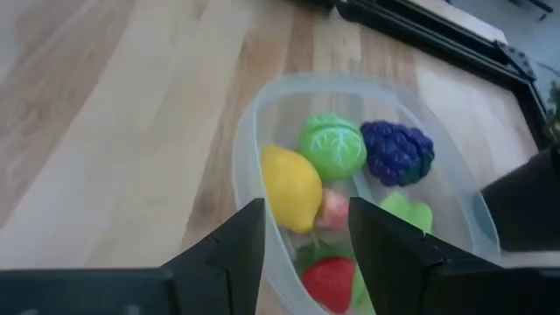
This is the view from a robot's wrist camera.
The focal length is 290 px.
(1) What is the real-world size of the yellow lemon at (290, 175) at its longest?
Solution: around 0.050 m
(2) From this photo, how wide is the yellow lemon at (290, 175)?
Solution: It's about 0.033 m across.
(3) So how far away from us is the red strawberry at (327, 276) in this picture?
Solution: The red strawberry at (327, 276) sits about 0.157 m away.
(4) How much distance separates the camera from the yellow lemon at (290, 175)?
Solution: Its depth is about 0.164 m.
